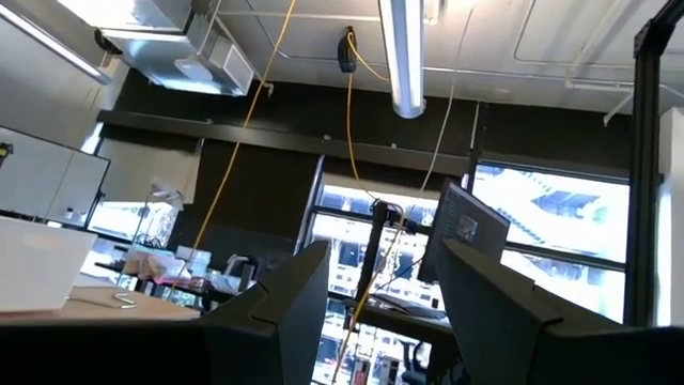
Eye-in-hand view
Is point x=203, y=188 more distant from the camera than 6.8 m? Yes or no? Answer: no
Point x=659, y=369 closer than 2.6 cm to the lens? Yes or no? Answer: no
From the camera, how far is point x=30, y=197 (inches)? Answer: I'd say 129.3 in.
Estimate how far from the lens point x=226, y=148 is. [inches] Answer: Looks like 152.4 in.
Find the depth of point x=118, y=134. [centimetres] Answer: The camera is 410.8 cm from point x=118, y=134.
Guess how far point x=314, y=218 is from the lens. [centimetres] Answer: The depth is 367.2 cm.
